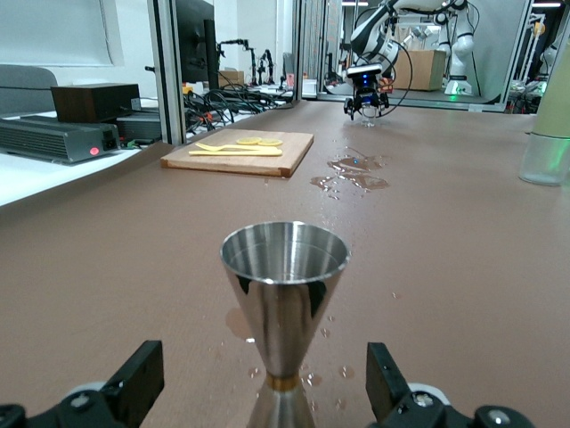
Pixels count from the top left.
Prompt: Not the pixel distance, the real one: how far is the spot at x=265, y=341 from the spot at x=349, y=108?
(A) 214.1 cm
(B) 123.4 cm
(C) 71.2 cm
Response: (B)

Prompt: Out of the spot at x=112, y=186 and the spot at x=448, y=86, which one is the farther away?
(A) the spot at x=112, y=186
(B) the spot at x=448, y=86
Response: (B)

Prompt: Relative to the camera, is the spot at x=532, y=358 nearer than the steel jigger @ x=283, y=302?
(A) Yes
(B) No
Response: (B)

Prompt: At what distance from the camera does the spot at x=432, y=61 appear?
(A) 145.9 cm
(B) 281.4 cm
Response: (B)

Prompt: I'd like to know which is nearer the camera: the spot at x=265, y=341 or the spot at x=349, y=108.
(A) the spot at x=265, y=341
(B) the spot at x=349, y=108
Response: (A)

